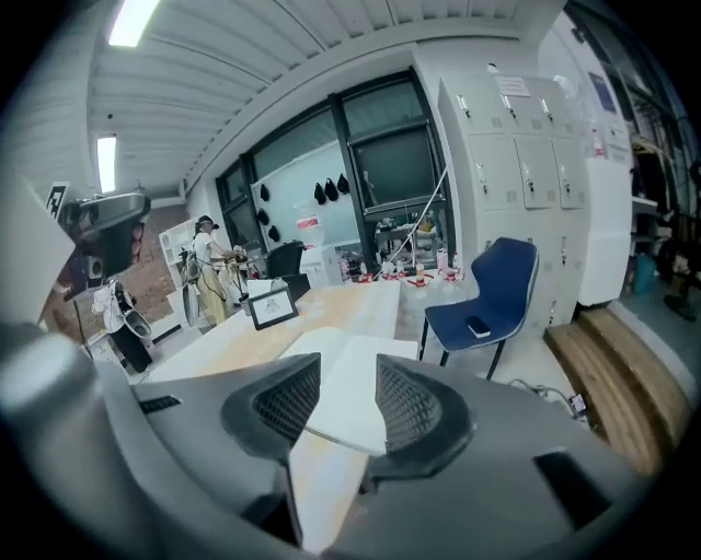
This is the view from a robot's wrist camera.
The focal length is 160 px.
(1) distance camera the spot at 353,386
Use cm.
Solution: about 24.6 cm
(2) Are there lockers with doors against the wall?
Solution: Yes, there are light-coloured lockers with doors against the wall.
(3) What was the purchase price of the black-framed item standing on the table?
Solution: The photo does not show what the black-framed item cost, so its price cannot be determined.
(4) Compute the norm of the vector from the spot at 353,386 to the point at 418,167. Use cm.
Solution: about 201.1 cm
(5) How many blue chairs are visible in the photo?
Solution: One blue chair.
